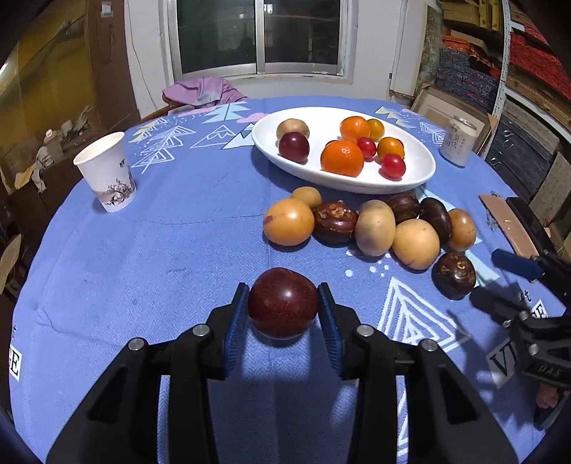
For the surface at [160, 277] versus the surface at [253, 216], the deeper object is the surface at [253, 216].
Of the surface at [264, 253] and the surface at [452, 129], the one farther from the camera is the surface at [452, 129].
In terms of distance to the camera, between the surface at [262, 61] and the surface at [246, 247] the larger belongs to the surface at [262, 61].
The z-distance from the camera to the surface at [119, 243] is 7.1 inches.
